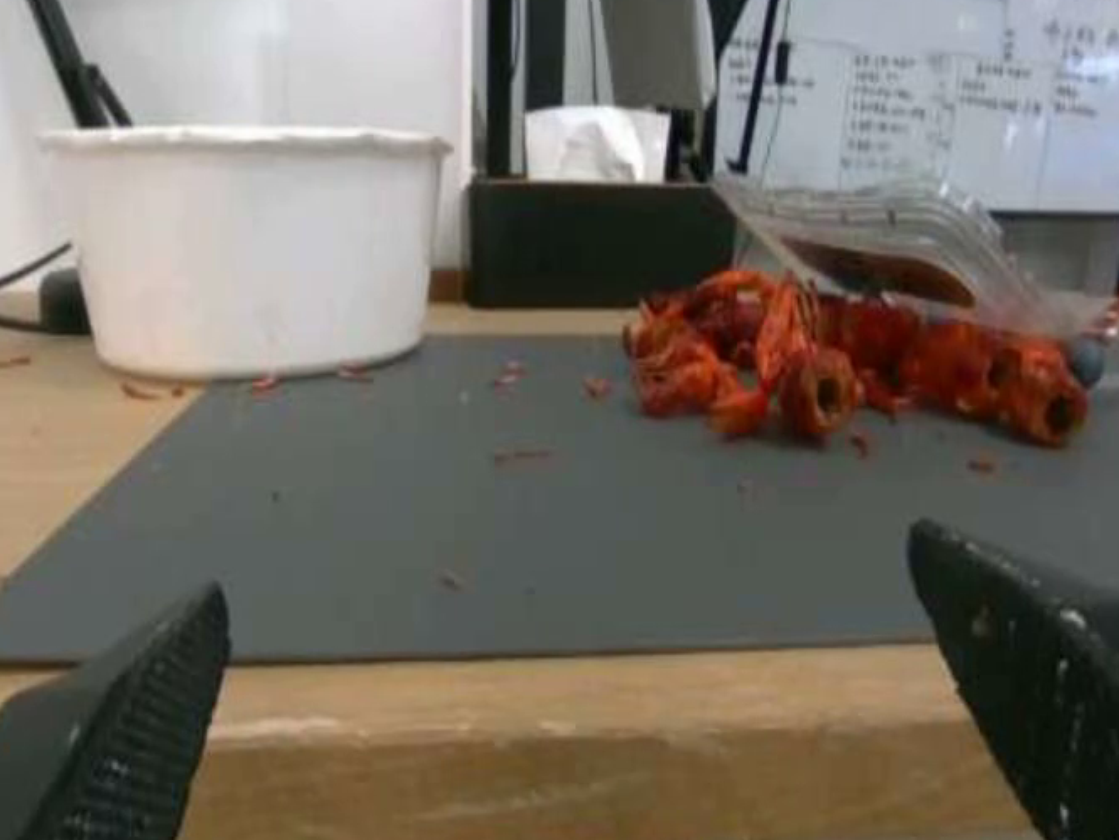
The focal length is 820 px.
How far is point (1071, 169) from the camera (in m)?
2.610
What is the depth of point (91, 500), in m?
0.259
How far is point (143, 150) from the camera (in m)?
0.369
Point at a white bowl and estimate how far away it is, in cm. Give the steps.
Pixel: (256, 249)
Endpoints: (78, 252), (429, 252)
Span in the image = 429 - 78 = 351 px
Real span ~ 18.0 cm
Distance = focal length * real span / span in the image = 820 * 18.0 / 351 = 42.1 cm
